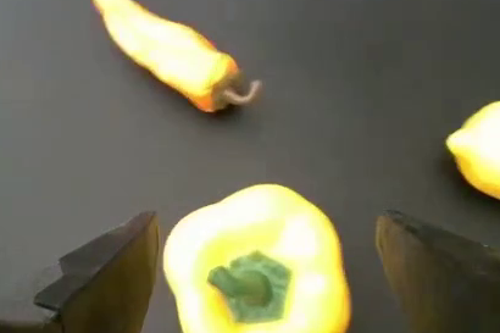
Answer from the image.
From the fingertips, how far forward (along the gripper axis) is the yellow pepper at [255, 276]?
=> 0.024 meters
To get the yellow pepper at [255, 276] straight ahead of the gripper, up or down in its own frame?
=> down
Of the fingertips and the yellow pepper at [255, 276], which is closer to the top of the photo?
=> the fingertips
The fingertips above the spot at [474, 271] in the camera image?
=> yes
